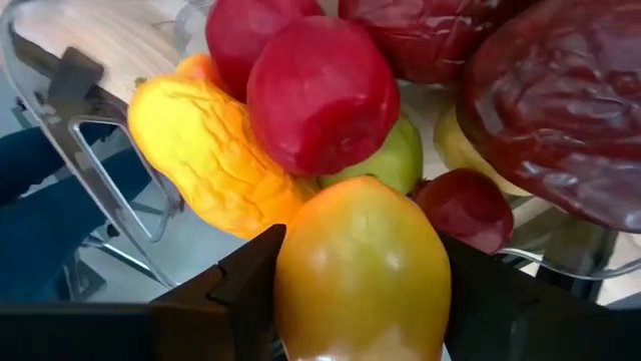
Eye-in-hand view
> Check whether the width of the red apple located at (x=319, y=95) is under 9cm. Return JSON.
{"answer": true}
> Farther one, the red apple located at (x=319, y=95) or the yellow-orange mango located at (x=362, y=270)? Return JSON.
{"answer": "red apple"}
> How far is the red apple located at (x=319, y=95) located from the yellow-orange mango located at (x=362, y=270)? (Unit: cm) Return JSON.
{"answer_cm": 6.8}
